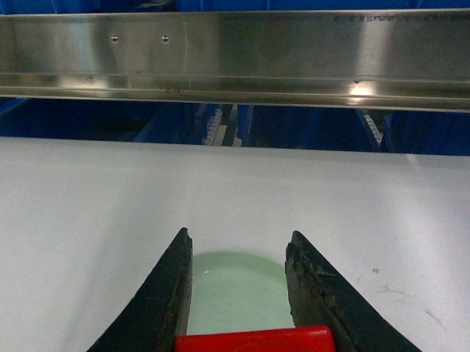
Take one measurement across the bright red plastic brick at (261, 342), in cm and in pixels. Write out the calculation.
True size ≈ 3.3 cm
Edge pixels: (176, 342), (333, 342)
Size in pixels = 333 − 176 = 157 px
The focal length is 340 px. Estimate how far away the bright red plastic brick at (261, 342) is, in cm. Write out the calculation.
Distance from the camera = focal length × true size / size in pixels = 340 × 3.3 / 157 = 7.1 cm
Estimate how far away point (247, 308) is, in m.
0.293
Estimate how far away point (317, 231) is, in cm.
35.7
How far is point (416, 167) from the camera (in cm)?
42.3
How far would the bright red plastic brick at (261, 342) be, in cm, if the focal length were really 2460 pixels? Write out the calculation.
Distance from the camera = focal length × true size / size in pixels = 2460 × 3.3 / 157 = 51.7 cm
